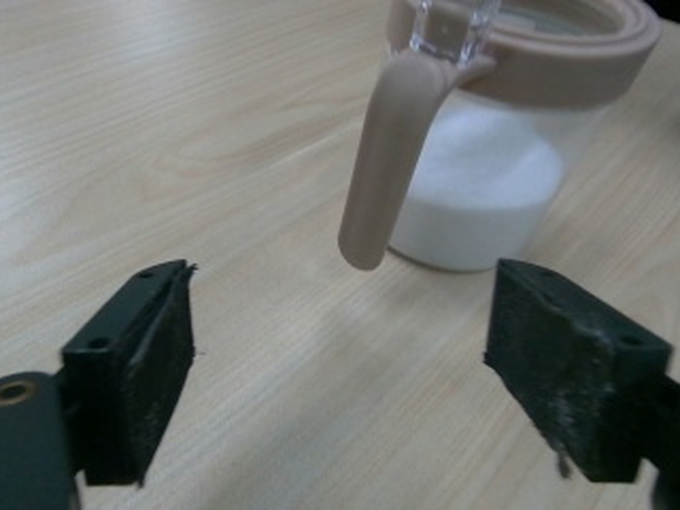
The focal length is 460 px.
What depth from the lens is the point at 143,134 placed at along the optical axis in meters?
0.23

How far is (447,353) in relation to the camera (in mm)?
166

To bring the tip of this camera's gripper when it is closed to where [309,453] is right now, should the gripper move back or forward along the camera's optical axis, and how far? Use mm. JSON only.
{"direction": "forward", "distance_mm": 23}

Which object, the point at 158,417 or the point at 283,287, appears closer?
the point at 158,417

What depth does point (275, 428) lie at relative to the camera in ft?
0.46

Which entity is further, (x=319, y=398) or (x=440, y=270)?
(x=440, y=270)

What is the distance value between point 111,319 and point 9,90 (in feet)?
0.80

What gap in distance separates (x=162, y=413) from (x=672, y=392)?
0.258 ft

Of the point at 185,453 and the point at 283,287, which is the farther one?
the point at 283,287

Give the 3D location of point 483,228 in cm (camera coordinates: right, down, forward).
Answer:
(5.3, -1.0, 17.6)

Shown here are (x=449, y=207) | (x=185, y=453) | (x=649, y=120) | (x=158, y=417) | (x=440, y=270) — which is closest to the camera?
(x=158, y=417)

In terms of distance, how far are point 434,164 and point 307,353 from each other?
0.257ft

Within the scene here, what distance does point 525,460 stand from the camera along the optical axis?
14.5 cm

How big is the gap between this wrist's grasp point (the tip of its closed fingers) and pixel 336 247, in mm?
80

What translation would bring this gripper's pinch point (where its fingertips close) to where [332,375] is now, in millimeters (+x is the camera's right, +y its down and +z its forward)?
(-4, 33, 41)

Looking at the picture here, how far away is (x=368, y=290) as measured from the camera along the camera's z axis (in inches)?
7.10

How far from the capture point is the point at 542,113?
13.7 centimetres

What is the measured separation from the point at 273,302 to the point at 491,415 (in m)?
0.08

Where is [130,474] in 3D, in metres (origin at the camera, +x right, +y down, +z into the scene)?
(-0.031, 0.033, 0.066)

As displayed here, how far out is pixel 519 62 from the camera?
4.88 inches

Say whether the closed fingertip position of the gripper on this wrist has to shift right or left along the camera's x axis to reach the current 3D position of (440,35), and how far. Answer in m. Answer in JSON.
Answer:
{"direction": "right", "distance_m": 0.024}

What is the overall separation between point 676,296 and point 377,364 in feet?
0.44

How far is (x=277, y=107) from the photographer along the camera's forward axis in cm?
25.8

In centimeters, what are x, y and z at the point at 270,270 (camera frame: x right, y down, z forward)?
(-2.7, 0.6, 18.0)

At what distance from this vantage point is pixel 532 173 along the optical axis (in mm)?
161

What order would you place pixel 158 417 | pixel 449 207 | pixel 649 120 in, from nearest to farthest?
1. pixel 158 417
2. pixel 449 207
3. pixel 649 120

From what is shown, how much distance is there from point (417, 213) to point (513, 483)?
0.09m
